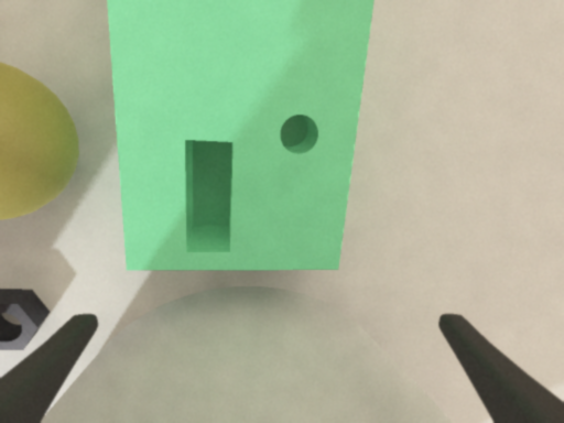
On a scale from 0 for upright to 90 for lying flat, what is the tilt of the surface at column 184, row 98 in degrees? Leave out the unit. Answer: 90
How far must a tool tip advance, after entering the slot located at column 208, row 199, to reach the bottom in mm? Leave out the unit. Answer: 31
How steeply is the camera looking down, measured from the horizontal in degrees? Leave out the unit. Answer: 70
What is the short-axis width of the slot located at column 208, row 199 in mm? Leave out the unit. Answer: 17
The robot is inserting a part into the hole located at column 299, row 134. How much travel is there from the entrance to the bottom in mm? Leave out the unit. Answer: 19
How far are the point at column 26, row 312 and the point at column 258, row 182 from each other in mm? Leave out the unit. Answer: 129
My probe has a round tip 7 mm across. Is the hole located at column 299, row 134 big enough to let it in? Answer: Yes.
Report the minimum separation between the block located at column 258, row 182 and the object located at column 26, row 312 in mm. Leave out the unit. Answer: 63
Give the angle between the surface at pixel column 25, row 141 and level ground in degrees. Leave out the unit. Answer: 50
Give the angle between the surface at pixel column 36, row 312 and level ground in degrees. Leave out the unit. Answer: 90
